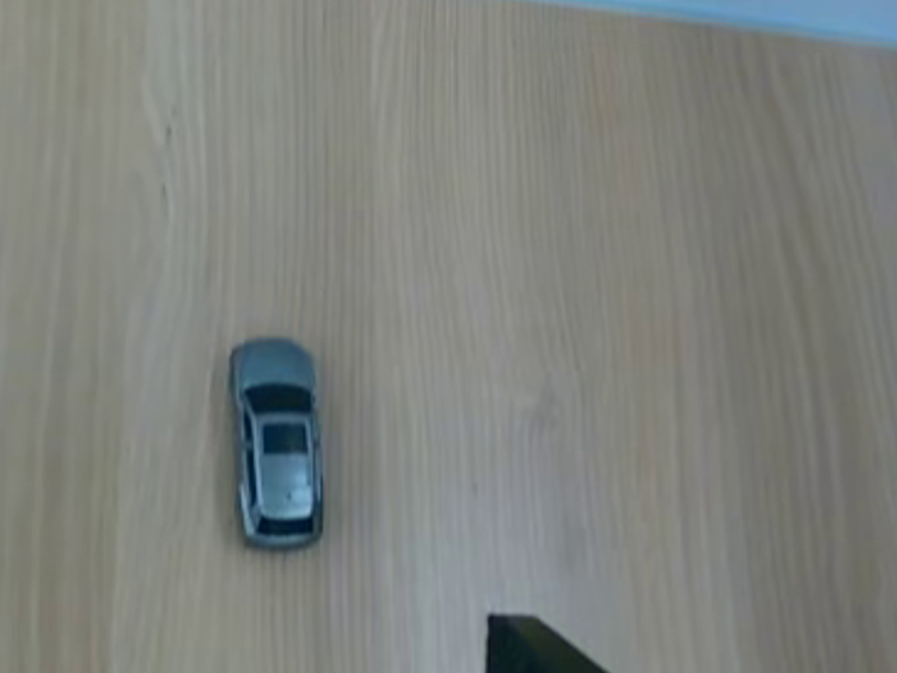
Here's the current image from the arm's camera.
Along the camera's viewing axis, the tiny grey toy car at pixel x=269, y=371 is 30.0 centimetres out.
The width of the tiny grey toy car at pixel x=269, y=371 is 2.4 centimetres.
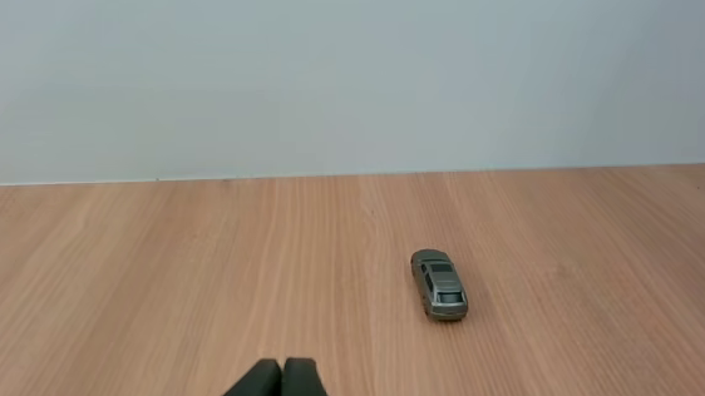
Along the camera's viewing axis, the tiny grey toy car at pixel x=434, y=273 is 32.0 centimetres out.
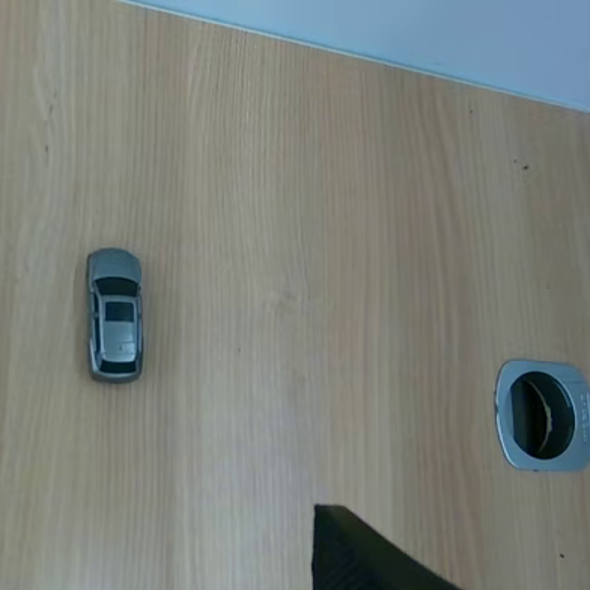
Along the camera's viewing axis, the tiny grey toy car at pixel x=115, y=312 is 27.7 centimetres out.
